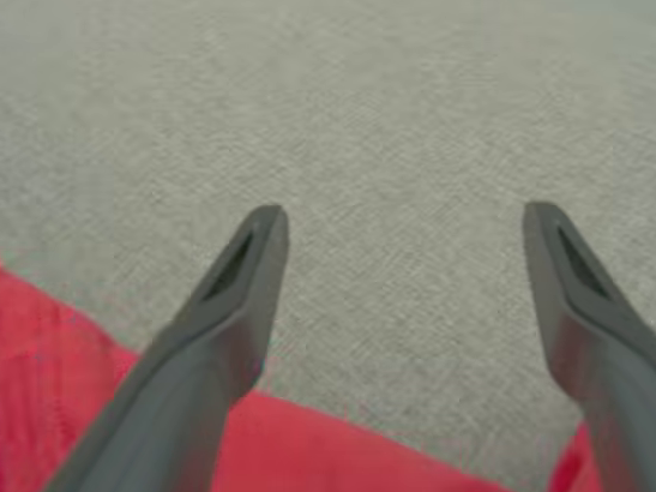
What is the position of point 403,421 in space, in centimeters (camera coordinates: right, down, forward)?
(2.3, 5.2, 18.1)

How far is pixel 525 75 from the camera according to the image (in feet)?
0.943

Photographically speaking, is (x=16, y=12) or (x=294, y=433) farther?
(x=16, y=12)

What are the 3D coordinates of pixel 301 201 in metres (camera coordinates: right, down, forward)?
(-0.010, -0.018, 0.237)

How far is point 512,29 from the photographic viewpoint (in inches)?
12.47

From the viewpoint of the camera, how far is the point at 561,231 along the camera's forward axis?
0.095 m

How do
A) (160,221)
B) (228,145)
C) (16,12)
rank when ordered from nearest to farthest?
1. (160,221)
2. (228,145)
3. (16,12)

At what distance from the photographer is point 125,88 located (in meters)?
0.292

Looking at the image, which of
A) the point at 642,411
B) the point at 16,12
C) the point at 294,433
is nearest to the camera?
the point at 642,411

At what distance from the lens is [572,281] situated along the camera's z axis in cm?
8.6

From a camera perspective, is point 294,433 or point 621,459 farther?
point 294,433

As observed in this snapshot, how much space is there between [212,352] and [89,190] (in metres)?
0.191

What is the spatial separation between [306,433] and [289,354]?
29mm

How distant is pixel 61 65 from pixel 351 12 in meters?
0.158

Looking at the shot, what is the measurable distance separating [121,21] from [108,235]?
0.162 metres

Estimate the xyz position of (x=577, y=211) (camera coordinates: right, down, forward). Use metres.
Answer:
(0.099, -0.013, 0.227)

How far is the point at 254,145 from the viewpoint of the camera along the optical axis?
0.260m

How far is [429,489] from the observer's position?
162 mm

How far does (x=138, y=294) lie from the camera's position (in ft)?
0.714

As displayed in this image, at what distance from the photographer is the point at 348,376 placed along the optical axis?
19.1 cm

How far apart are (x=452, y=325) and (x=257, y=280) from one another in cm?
12.1

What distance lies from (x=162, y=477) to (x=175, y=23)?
0.310 meters

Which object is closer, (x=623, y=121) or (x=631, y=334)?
(x=631, y=334)
